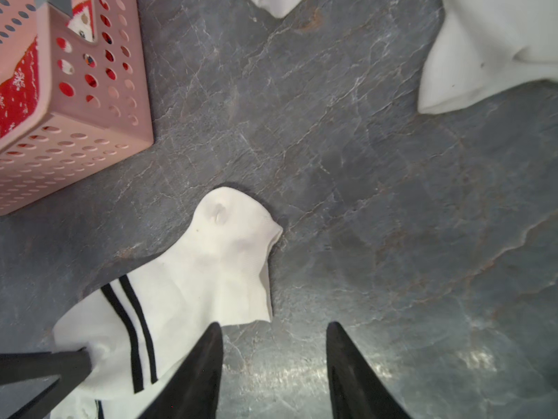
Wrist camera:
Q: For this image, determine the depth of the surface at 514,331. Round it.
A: Roughly 12 centimeters.
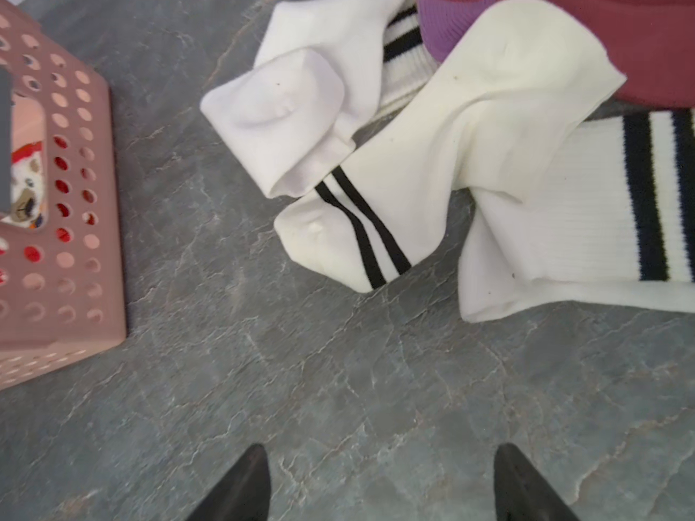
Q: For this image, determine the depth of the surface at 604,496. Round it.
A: Roughly 14 centimeters.
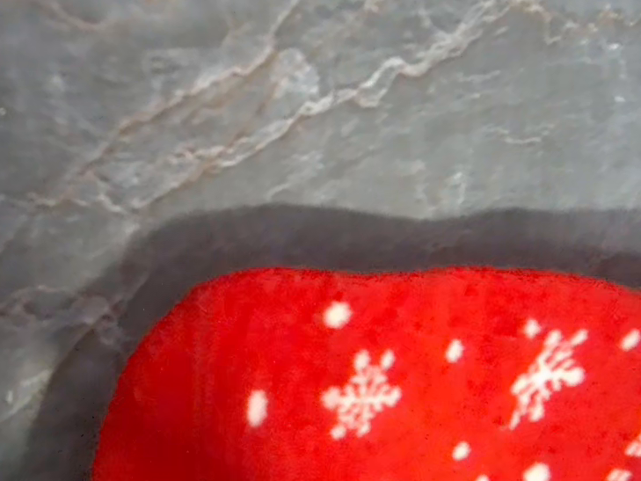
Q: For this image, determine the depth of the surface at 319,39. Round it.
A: Roughly 10 centimeters.
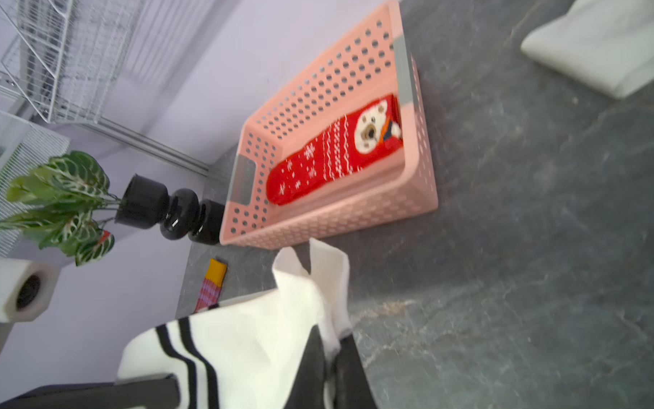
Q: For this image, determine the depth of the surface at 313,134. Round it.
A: Roughly 41 centimeters.
